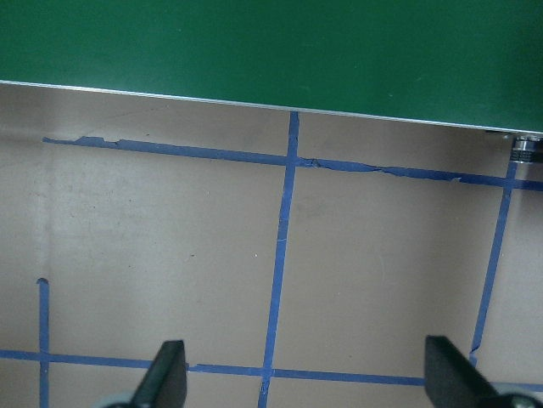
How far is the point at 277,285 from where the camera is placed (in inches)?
17.09

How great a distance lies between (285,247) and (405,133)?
173mm

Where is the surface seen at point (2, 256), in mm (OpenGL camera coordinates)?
(-285, -54, -414)

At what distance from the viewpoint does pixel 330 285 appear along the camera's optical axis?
0.44 m

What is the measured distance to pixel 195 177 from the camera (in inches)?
16.06

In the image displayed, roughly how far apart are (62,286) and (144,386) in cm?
36.5

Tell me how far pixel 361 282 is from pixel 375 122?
17.4 centimetres

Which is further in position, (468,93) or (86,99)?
(86,99)

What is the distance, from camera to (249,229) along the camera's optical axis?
421 millimetres

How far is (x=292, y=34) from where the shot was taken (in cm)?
32.2

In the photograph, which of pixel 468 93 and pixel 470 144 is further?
pixel 470 144

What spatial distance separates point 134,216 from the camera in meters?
0.41

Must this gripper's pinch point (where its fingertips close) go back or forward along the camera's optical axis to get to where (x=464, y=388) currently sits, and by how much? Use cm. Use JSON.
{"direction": "back", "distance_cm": 4.7}

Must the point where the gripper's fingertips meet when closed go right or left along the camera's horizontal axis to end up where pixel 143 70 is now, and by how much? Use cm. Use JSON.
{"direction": "left", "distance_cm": 11.7}

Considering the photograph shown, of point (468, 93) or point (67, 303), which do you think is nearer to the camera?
point (468, 93)

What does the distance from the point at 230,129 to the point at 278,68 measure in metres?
0.10

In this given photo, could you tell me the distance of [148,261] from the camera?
42.3 centimetres

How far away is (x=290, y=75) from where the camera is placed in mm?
326

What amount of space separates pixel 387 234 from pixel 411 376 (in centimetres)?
17.8

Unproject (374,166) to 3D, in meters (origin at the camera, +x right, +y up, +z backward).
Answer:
(0.107, 0.041, -0.413)

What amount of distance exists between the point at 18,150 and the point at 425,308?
1.529 feet

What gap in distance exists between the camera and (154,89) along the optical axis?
1.056 feet

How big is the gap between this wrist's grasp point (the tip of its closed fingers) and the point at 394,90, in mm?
247

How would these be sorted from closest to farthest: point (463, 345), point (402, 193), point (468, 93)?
1. point (468, 93)
2. point (402, 193)
3. point (463, 345)

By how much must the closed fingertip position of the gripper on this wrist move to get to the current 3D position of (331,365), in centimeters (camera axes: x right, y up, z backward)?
(5.6, -12.8, -29.5)

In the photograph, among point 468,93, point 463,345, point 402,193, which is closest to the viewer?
point 468,93

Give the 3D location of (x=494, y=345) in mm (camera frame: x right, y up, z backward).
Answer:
(260, -164, -460)
